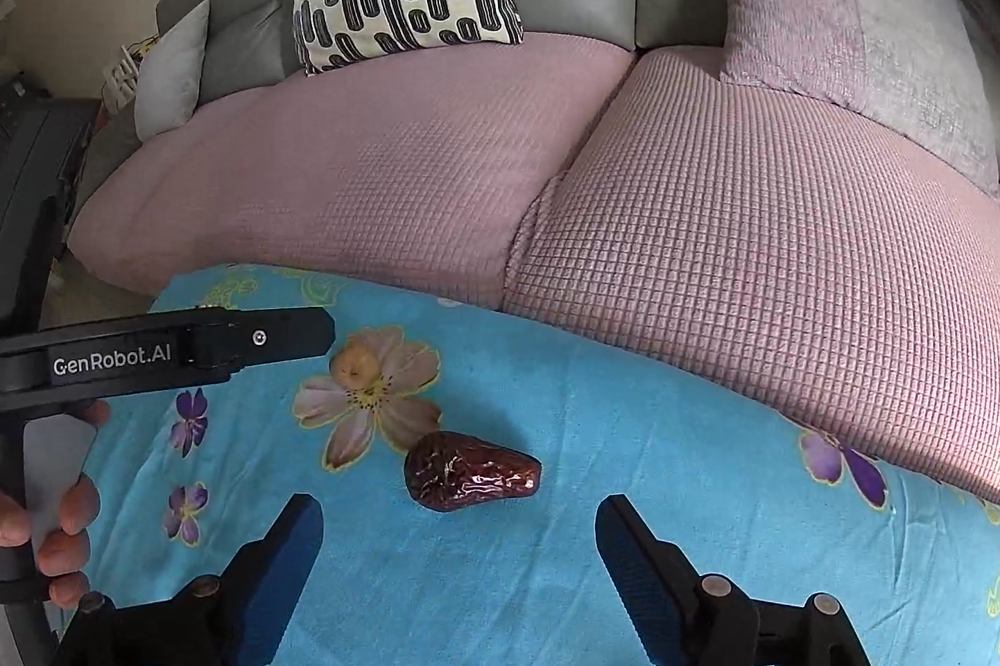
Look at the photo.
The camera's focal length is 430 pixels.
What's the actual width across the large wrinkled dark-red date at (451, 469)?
roughly 2.7 cm
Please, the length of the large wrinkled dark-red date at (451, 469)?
roughly 5.5 cm
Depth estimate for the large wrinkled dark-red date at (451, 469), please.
roughly 16.6 cm
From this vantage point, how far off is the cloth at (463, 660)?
roughly 15.0 cm
